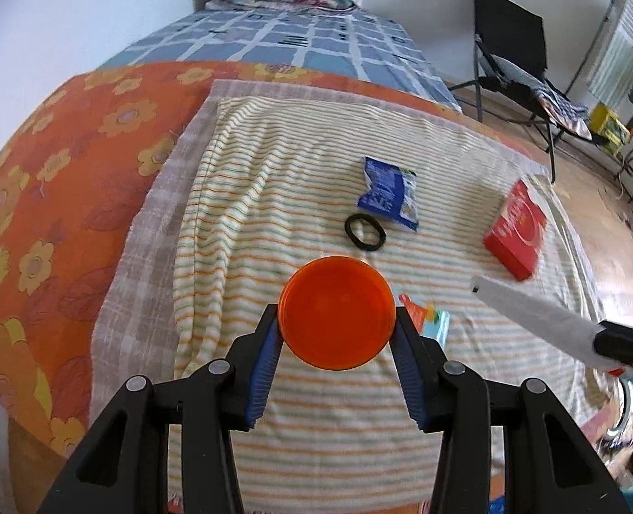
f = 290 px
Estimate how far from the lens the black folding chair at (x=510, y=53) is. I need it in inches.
Roughly 37.4 in from the viewpoint.

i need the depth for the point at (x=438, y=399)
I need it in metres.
Looks like 0.067 m.

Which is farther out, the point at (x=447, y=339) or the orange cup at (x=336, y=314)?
The point at (x=447, y=339) lies farther out.

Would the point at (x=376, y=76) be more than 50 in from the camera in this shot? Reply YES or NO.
NO.

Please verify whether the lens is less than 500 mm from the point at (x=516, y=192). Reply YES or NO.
YES.

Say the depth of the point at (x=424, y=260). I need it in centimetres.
About 26.0 cm.

